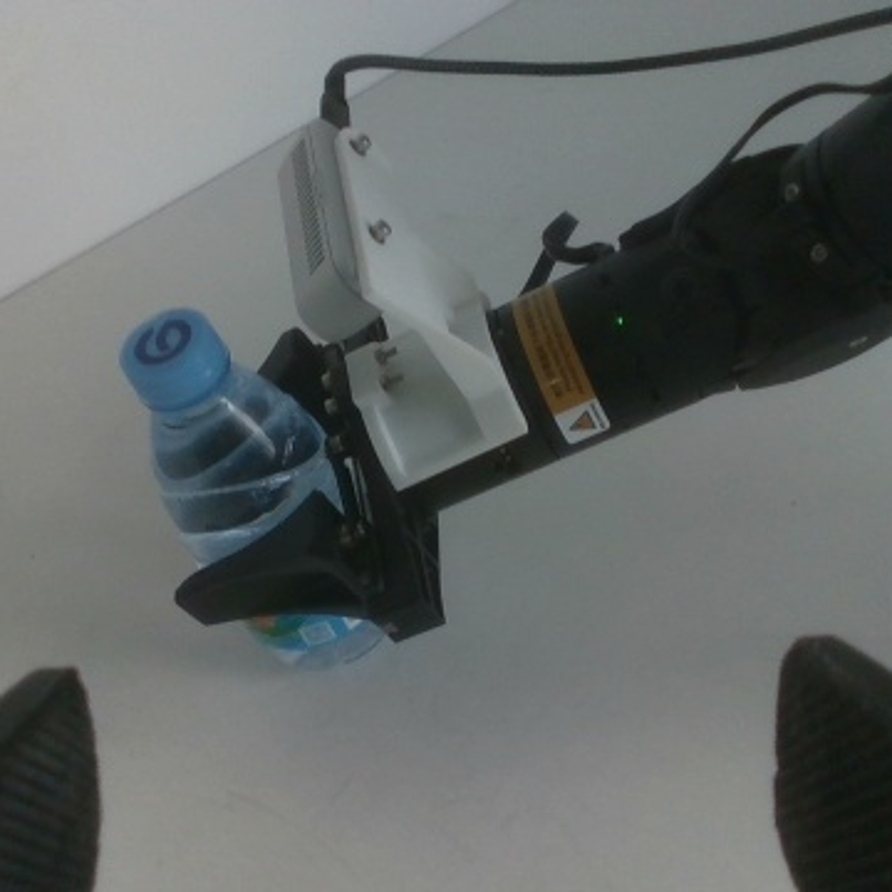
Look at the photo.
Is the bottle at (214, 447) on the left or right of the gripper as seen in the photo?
Looks like left.
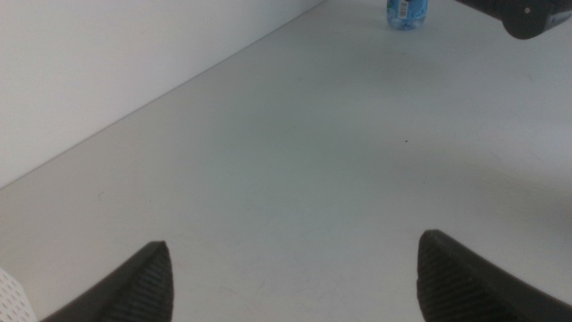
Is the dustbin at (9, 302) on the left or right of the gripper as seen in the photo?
Looks like left.
